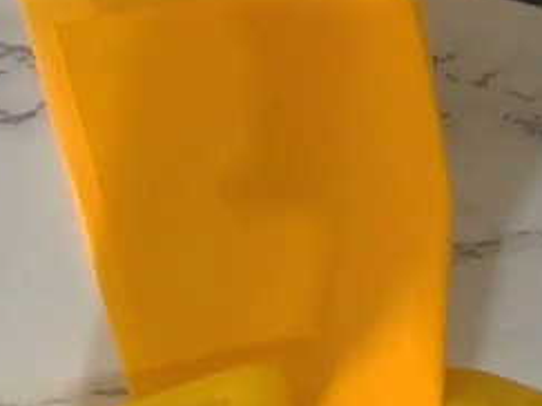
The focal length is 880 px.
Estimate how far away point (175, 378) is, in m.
0.09
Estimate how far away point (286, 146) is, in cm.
9.7
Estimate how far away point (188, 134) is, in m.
0.10
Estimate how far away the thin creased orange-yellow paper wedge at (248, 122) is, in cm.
9.7
